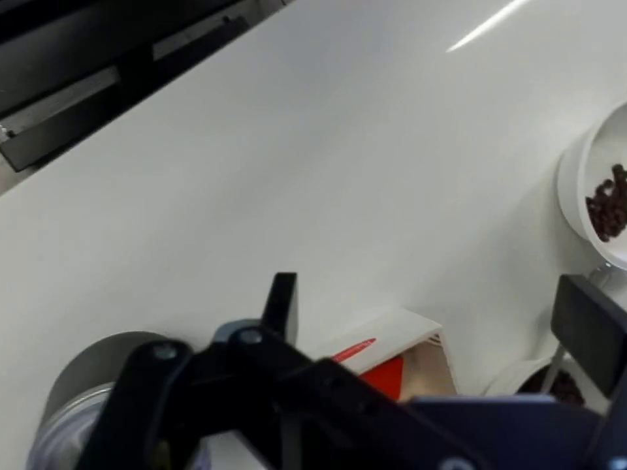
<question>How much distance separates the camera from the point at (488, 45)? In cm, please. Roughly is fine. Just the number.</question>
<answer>40</answer>
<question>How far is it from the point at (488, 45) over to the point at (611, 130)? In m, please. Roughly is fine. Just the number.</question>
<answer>0.15</answer>
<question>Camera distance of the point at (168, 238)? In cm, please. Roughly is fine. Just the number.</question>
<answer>33</answer>
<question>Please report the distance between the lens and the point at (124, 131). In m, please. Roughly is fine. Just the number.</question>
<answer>0.32</answer>
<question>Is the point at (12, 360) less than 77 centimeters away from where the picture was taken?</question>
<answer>Yes.</answer>
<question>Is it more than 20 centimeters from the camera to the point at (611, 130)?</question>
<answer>Yes.</answer>
